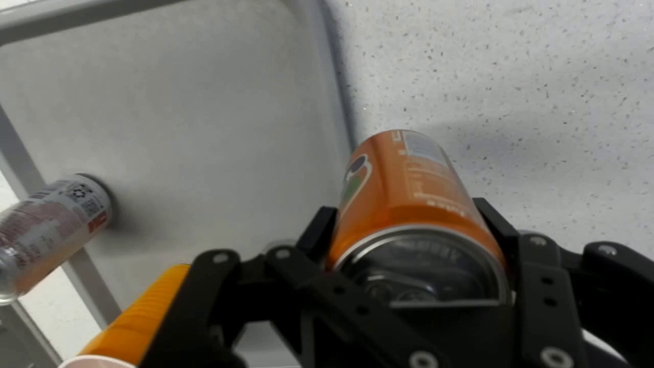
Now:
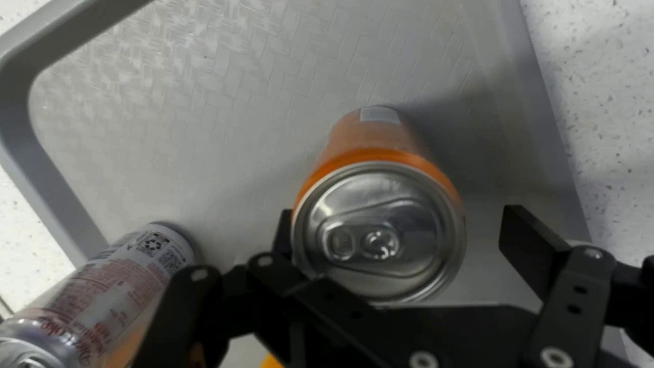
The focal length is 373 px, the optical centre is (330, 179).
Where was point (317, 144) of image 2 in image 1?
[211, 148]
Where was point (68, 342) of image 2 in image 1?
[11, 254]
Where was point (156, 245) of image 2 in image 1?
[81, 194]
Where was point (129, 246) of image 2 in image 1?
[60, 192]
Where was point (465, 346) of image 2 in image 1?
on the gripper
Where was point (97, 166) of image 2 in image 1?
[41, 124]
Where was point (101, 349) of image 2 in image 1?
[33, 261]
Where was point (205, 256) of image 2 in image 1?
[119, 205]
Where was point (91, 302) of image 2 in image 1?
[28, 229]
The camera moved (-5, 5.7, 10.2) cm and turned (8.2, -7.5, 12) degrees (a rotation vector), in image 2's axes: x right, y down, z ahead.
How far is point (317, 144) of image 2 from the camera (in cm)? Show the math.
In image 1: (211, 148)
Lens distortion: small
Corrected for the turn = (211, 148) rotated by (-8.2, 7.5, -12) degrees = (264, 221)
Shift in y = 221 - 144 = 77 px
Pixels from centre = 221 - 179 = 42 px
Depth = (focal length * move down - pixels from centre * move ahead) / shift = (373 * 5.7 - 42 * 10.2) / 77 = (2126.1 - 428.4) / 77 = 1697.7 / 77 = 22.0 cm
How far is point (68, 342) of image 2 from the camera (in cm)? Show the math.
In image 1: (11, 254)
Lens distortion: small
Corrected for the turn = (11, 254) rotated by (-8.2, 7.5, -12) degrees = (100, 359)
Shift in x = 100 - 68 = 32 px
Pixels from centre = 100 - 330 = -230 px
Depth = (focal length * move right - pixels from centre * move ahead) / shift = (373 * (-5) - (-230) * 10.2) / 32 = (-1865 - (-2346)) / 32 = 481 / 32 = 15.0 cm
